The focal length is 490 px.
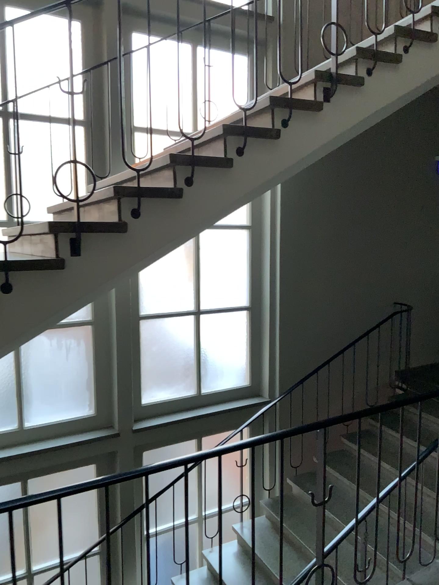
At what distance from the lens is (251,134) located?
2611 millimetres

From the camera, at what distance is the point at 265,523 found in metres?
4.42

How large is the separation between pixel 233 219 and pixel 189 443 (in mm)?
2264

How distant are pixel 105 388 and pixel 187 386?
2.94ft

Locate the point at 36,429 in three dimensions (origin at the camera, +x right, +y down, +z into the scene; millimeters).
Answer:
(-1525, 1204, 4082)

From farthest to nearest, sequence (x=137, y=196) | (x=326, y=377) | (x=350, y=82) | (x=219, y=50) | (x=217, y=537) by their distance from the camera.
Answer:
(x=326, y=377) → (x=219, y=50) → (x=350, y=82) → (x=137, y=196) → (x=217, y=537)

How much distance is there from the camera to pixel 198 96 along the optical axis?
183 inches

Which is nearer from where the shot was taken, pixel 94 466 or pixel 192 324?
pixel 94 466

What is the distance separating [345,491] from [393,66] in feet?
11.0

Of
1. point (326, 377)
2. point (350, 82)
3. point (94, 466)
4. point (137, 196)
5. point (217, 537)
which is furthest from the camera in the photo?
point (326, 377)

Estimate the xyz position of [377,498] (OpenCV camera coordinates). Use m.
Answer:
(0.75, 1.00, 2.30)

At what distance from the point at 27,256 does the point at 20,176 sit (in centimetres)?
182

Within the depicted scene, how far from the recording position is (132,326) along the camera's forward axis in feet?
14.0

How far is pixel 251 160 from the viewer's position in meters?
2.62

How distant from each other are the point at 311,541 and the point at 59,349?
2.67 m

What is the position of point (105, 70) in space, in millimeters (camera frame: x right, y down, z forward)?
(-936, -1778, 4020)

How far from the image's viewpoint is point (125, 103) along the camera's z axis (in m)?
4.10

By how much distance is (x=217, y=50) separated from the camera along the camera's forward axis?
4.63 meters

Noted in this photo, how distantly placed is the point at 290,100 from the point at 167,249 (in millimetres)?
1142

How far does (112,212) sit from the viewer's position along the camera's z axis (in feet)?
7.51

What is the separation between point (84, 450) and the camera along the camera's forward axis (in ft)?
13.8

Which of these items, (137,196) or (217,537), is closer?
(217,537)

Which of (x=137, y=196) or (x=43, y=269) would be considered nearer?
(x=43, y=269)
